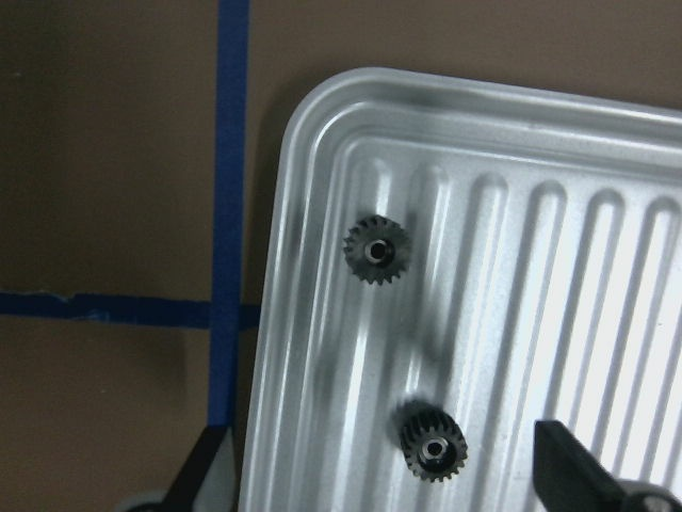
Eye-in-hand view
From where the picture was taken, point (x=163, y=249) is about 0.177 m away.
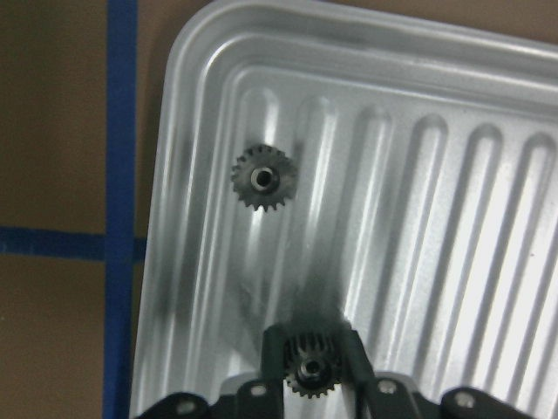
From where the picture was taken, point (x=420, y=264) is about 0.161 m away.
